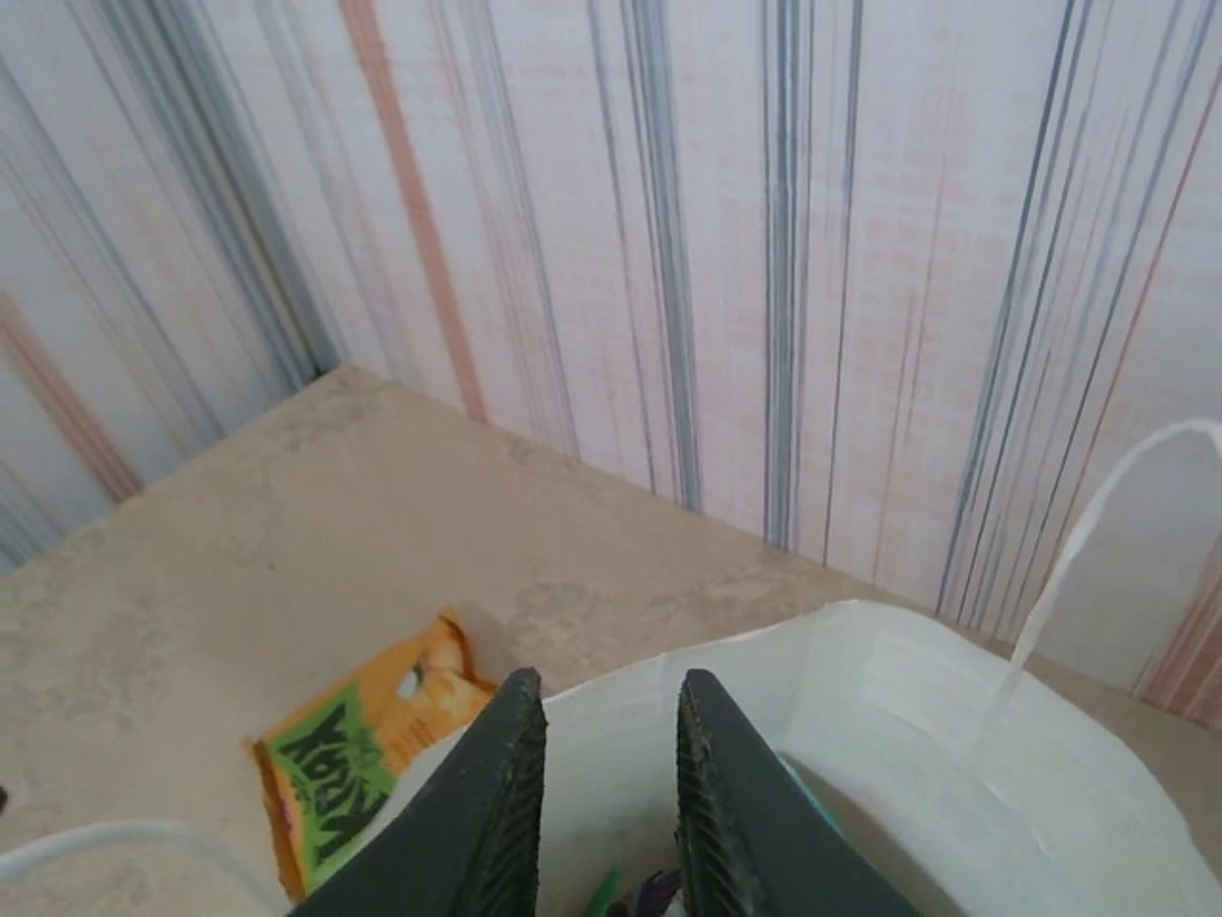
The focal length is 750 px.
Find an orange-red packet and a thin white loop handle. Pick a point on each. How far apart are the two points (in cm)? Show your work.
Orange-red packet: pixel (333, 763), depth: about 47.8 cm
Thin white loop handle: pixel (1207, 428), depth: about 35.2 cm
Gap across the image: about 50.4 cm
Depth gap = 47.8 - 35.2 = 12.6 cm
Distance = sqrt(gap across the image^2 + depth gap^2) = sqrt(50.4^2 + 12.6^2) = 52.0 cm
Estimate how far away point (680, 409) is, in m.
0.584
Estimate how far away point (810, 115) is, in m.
0.388
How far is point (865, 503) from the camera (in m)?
0.517
